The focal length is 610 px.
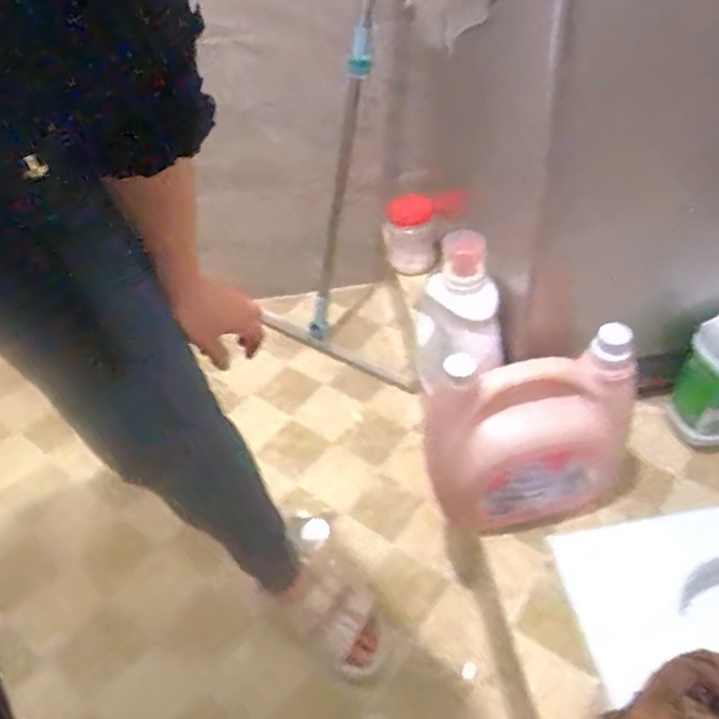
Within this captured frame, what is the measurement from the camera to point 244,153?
119.2cm

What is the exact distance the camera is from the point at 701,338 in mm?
800

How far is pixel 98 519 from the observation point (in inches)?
43.22

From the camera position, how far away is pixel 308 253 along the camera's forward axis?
48.44 inches

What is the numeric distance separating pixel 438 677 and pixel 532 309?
585 mm

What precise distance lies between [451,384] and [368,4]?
2.216 ft

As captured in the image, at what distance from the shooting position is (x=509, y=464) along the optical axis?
0.741 meters

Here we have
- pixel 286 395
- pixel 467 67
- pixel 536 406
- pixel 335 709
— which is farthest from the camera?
pixel 286 395

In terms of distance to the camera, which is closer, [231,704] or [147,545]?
[231,704]

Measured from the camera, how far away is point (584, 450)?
0.723 m

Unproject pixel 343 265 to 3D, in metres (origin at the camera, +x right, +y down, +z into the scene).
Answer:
(-0.032, -0.213, 1.363)

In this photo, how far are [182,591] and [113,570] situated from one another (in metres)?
0.125

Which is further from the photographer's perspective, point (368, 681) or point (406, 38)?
point (406, 38)

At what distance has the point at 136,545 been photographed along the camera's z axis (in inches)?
41.44

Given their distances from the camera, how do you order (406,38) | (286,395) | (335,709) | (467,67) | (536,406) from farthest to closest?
(286,395)
(406,38)
(467,67)
(335,709)
(536,406)

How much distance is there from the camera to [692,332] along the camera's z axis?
2.665 ft

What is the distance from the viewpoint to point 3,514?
109.4 centimetres

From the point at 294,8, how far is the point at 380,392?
0.719 metres

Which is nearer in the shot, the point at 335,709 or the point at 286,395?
the point at 335,709

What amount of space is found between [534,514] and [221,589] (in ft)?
1.681

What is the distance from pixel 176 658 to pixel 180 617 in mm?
58

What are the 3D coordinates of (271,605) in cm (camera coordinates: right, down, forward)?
(-13.2, 37.3, 95.1)

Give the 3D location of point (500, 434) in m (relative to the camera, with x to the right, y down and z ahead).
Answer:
(0.174, 0.091, 0.738)
